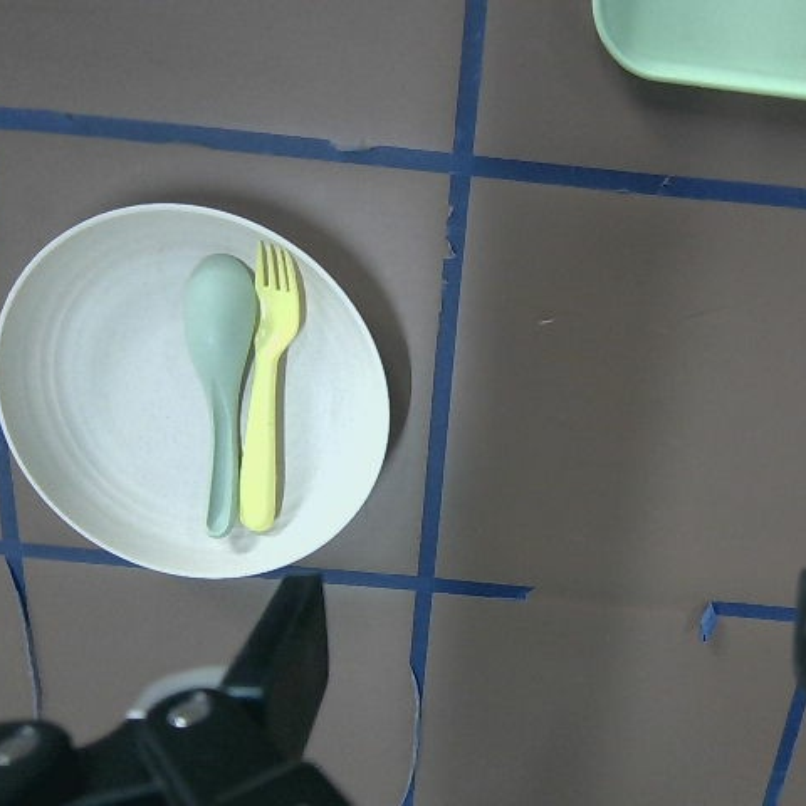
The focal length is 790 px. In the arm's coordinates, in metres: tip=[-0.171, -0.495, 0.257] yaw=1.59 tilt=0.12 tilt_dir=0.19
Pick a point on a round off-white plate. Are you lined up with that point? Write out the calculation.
Round off-white plate: at (103, 410)
Where the gripper would land: (524, 315)
Offset right in the picture ≈ -0.226 m
Offset up in the picture ≈ -0.046 m
Picture right, in the arm's axes = (cos(yaw), sin(yaw)) = (cos(1.59), sin(1.59)) = (-0.019, 1.000)
Picture up, in the arm's axes = (-sin(yaw), cos(yaw)) = (-1.000, -0.019)
Move = offset right * picture right + offset up * picture up = -0.226 * (-0.019, 1.000) + (-0.046) * (-1.000, -0.019) = (0.050, -0.225) m
Target = tip + move = (-0.171, -0.495) + (0.050, -0.225) = (-0.121, -0.720) m
Distance to move = sqrt(0.050^2 + (-0.225)^2) = 0.230 m
Lined up (within 0.02 m)? 0.230 >= 0.02, so no
